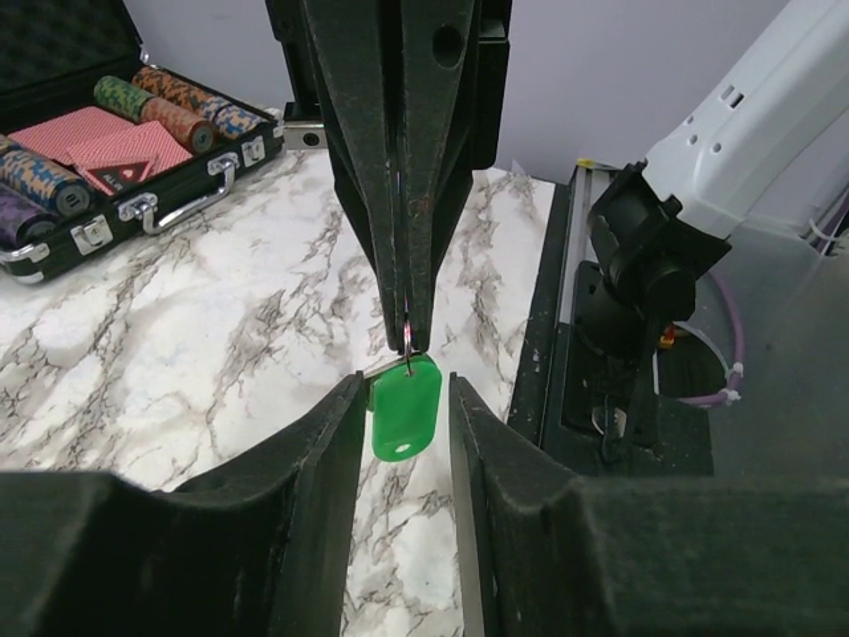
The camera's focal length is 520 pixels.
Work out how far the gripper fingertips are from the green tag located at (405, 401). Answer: Roughly 0.4 centimetres
